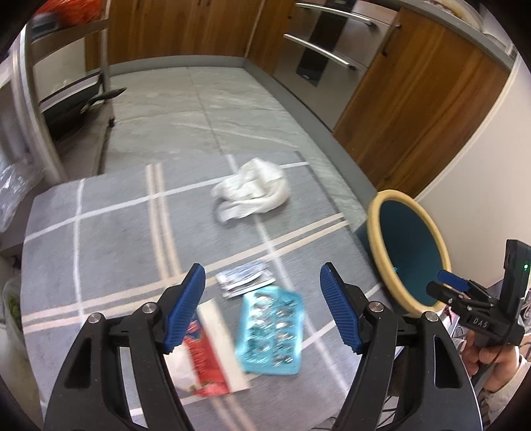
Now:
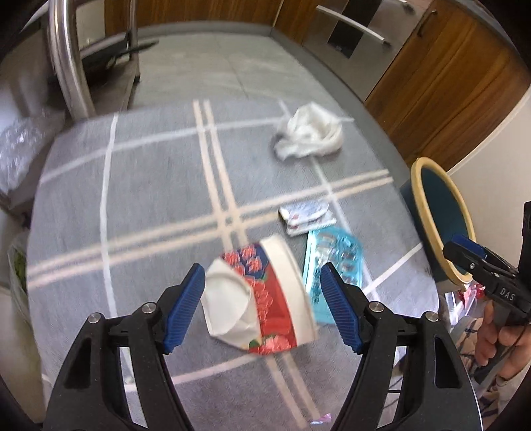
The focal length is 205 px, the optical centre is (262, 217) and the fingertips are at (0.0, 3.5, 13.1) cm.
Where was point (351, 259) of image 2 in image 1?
[288, 315]
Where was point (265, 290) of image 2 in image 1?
[201, 348]
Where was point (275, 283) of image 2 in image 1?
[208, 343]
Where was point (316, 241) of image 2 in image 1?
[252, 302]
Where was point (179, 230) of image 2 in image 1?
[134, 294]
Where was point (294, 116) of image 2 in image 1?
[239, 173]
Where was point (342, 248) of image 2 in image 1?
[279, 306]
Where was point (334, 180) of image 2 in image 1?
[277, 236]
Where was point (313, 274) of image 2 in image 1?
[247, 332]
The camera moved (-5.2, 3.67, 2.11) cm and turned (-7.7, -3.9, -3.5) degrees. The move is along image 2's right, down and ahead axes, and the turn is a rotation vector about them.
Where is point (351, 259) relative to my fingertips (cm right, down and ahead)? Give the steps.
In image 1: (288, 315)
Lens distortion: too large to triangulate
Depth ~ 18.8 cm
Right of the camera ~ 8.9 cm
Down from the camera ~ 4.2 cm
Offset = (right, down, depth) - fingertips = (8.9, 4.2, 18.8) - (0.0, 3.5, 13.1) = (8.9, 0.7, 5.7) cm
Between the fingers? no
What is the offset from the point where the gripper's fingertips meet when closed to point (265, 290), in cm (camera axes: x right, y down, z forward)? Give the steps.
In image 1: (201, 348)
Lens distortion: too large to triangulate
Depth ~ 14.4 cm
Right of the camera ~ 0.2 cm
Down from the camera ~ 5.4 cm
Offset = (right, down, depth) - fingertips = (0.2, 5.4, 14.4) - (0.0, 3.5, 13.1) = (0.2, 1.9, 1.3) cm
Between the fingers? no
